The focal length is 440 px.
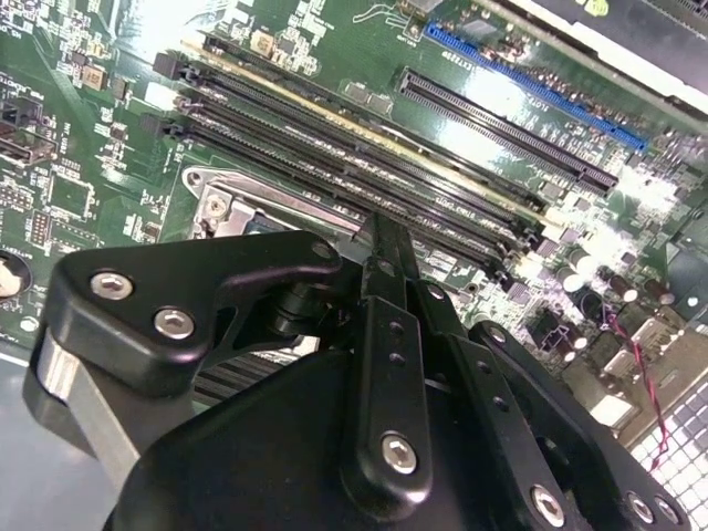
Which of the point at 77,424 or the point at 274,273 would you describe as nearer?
the point at 77,424

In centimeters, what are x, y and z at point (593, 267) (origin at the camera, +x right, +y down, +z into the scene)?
(10.1, 0.2, 18.3)

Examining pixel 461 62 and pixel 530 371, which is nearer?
pixel 530 371

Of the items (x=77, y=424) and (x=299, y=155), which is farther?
(x=299, y=155)

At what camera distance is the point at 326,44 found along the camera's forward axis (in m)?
0.155

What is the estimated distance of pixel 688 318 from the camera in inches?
7.17

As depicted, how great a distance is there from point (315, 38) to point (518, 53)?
7.4cm

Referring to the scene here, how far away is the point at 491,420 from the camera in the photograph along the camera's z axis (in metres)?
0.077

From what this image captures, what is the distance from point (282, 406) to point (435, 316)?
0.055 m

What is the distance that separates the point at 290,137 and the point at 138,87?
59 millimetres

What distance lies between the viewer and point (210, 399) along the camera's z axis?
22.5 cm

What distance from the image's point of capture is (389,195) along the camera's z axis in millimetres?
175

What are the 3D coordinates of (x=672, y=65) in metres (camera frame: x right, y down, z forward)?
(0.068, -0.042, 0.092)

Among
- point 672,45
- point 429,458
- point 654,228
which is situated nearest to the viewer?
point 429,458

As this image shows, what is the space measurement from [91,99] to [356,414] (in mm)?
164

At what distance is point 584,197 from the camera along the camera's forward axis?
0.582 feet

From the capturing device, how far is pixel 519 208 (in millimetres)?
176

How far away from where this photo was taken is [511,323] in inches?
8.06

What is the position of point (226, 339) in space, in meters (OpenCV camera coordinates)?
(-0.027, 0.016, 0.094)

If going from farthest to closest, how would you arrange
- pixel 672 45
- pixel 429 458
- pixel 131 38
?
pixel 131 38, pixel 672 45, pixel 429 458

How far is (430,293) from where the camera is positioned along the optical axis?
0.125 meters

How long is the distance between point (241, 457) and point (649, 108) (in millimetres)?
112

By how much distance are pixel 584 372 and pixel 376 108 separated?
15.3 centimetres
